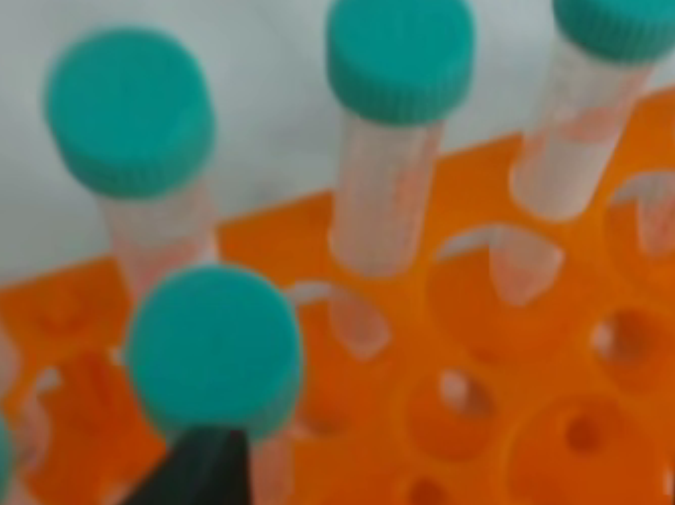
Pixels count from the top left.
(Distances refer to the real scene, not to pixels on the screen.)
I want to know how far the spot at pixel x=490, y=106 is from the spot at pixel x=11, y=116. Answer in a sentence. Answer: The actual distance between the spot at pixel x=490, y=106 and the spot at pixel x=11, y=116 is close to 0.123 m.
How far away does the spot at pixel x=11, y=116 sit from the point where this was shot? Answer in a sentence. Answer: The image puts the spot at pixel x=11, y=116 at a depth of 0.321 m.
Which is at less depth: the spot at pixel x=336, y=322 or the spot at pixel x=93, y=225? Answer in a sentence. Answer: Of the spot at pixel x=336, y=322 and the spot at pixel x=93, y=225, the camera is closer to the spot at pixel x=336, y=322.
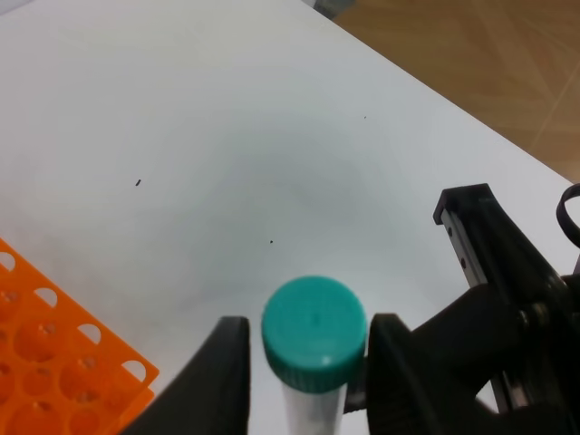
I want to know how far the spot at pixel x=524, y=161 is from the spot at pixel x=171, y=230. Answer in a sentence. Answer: The actual distance between the spot at pixel x=524, y=161 and the spot at pixel x=171, y=230 is close to 0.305 m.
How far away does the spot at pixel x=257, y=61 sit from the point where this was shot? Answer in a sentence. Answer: The image puts the spot at pixel x=257, y=61 at a depth of 0.483 m.
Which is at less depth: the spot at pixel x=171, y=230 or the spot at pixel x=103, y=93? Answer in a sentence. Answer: Of the spot at pixel x=171, y=230 and the spot at pixel x=103, y=93, the camera is closer to the spot at pixel x=171, y=230.
